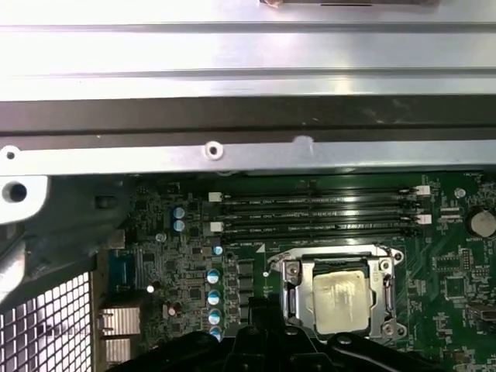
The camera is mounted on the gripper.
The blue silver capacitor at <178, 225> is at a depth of 8 inches.
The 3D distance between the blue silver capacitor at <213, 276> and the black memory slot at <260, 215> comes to 2 inches.
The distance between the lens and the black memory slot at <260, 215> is 9 inches.
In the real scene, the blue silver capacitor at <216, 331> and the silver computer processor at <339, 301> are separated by 4 inches, point to point.
